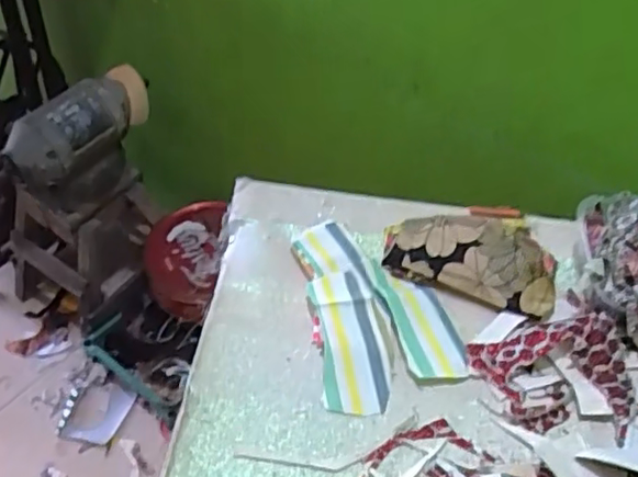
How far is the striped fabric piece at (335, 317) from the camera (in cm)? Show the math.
Opposite edges: (324, 221), (364, 415)
True span ≈ 17.2 cm
Apparent span = sqrt((364 - 324)^2 + (415 - 221)^2) = 198 px
Focal length ≈ 690 px
Depth = focal length * true span / apparent span = 690 * 17.2 / 198 = 59.9 cm
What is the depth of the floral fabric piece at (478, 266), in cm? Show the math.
Opposite edges: (384, 236), (554, 275)
True span ≈ 15.9 cm
Apparent span = sqrt((554 - 384)^2 + (275 - 236)^2) = 174 px
Depth = focal length * true span / apparent span = 690 * 15.9 / 174 = 63.1 cm
